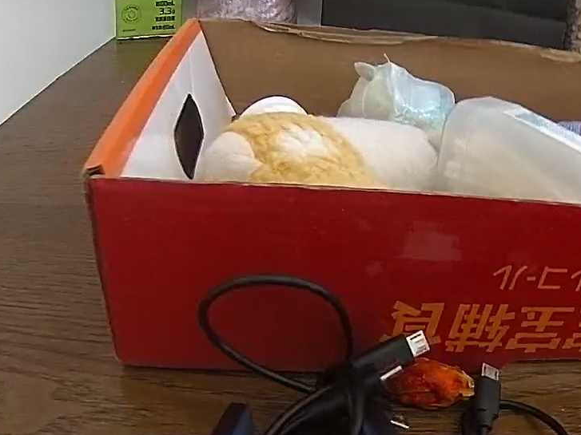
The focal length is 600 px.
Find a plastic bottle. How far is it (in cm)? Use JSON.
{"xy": [543, 160], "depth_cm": 21.9}
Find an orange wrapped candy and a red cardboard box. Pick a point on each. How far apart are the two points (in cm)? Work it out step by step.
Orange wrapped candy: at (427, 385), depth ~ 18.8 cm
Red cardboard box: at (471, 295), depth ~ 18.1 cm
Gap in the image plane ~ 3.2 cm
Depth gap = 18.8 - 18.1 = 0.7 cm
Straight-line distance = sqrt(gap in the image plane**2 + depth gap**2) = sqrt(3.2**2 + 0.7**2) = 3.3 cm
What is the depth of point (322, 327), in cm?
18.7
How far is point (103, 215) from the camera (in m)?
0.160
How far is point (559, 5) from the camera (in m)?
0.547
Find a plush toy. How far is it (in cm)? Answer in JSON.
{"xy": [303, 152], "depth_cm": 21.9}
